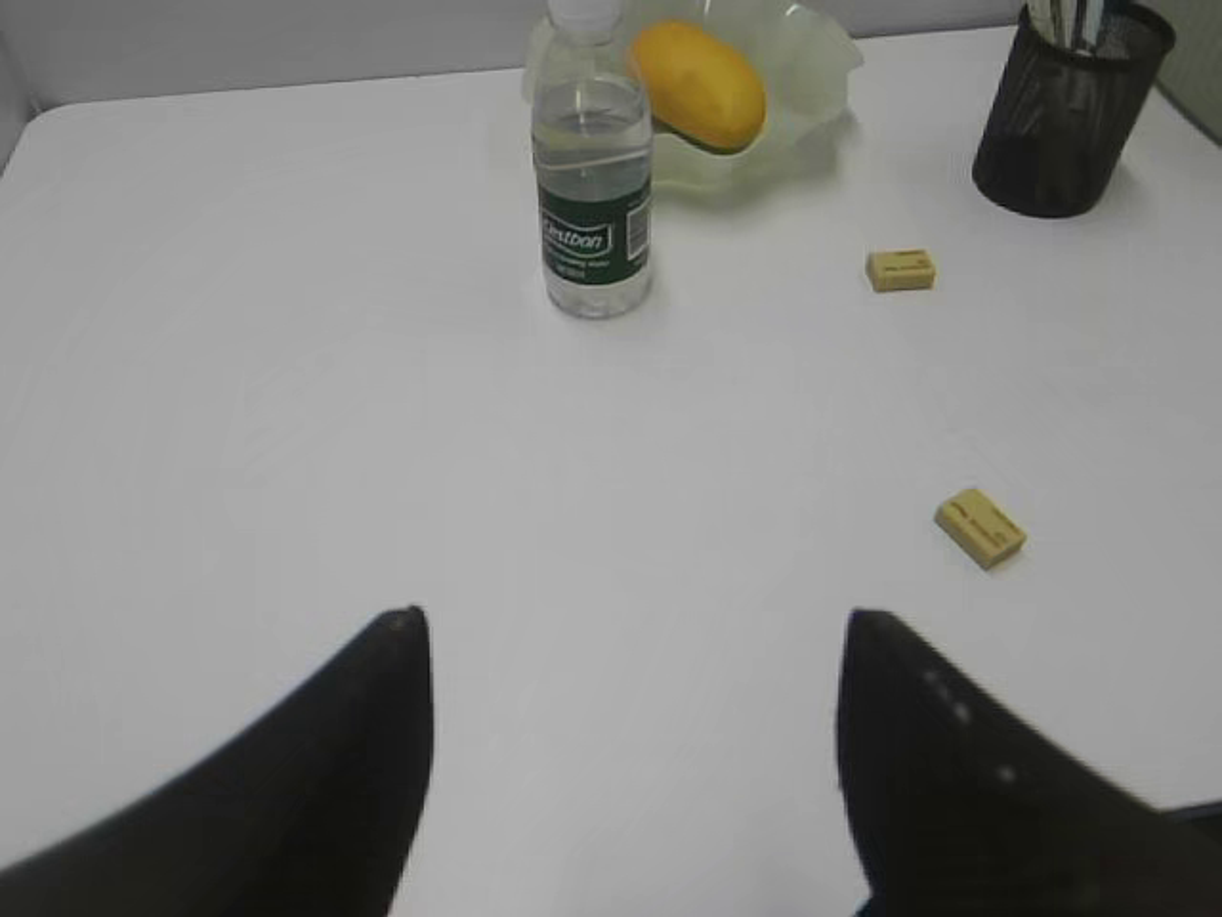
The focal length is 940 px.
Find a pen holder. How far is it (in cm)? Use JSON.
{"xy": [1066, 106], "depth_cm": 52.2}
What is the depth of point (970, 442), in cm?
45.1
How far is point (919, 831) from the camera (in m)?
0.09
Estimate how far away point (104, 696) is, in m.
0.37
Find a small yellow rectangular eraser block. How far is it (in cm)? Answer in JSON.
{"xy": [969, 516], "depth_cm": 40.9}
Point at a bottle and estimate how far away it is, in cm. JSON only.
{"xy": [592, 128], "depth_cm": 43.7}
